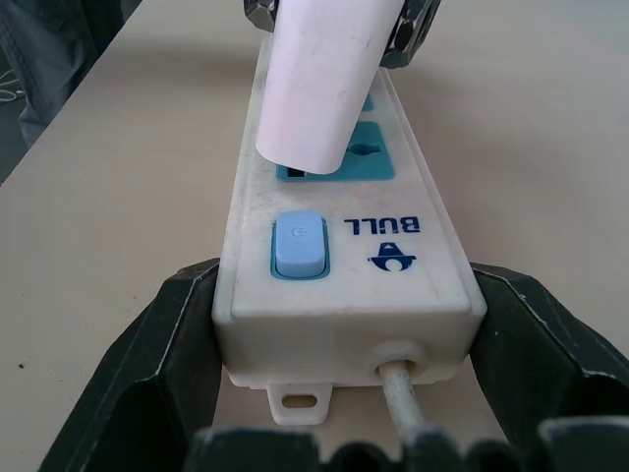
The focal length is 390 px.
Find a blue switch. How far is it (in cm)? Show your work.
Location: (300, 235)
Endpoints: (274, 245), (325, 245)
Apparent size = 325 − 274 = 51 px
Physical size ≈ 1.1 cm
Depth = focal length × physical size / apparent size = 390 × 1.1 / 51 = 8.4 cm
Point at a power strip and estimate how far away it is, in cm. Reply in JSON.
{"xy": [391, 292], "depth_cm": 7.9}
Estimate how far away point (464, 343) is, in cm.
8.2
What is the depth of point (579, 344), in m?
0.061
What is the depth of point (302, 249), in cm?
8.3
